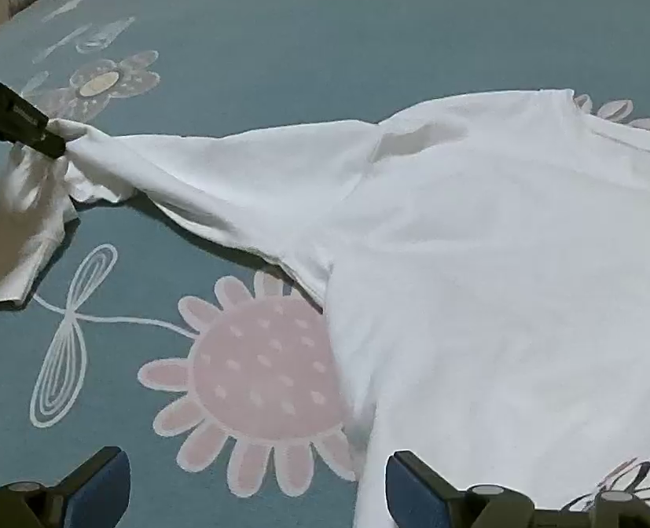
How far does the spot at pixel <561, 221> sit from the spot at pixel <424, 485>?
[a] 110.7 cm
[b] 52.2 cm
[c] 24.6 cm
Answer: c
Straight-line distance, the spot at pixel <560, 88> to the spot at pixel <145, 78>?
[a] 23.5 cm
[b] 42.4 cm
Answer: b
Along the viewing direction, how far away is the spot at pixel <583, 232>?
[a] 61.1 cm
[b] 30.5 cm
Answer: b
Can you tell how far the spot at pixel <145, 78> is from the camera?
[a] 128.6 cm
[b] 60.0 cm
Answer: b
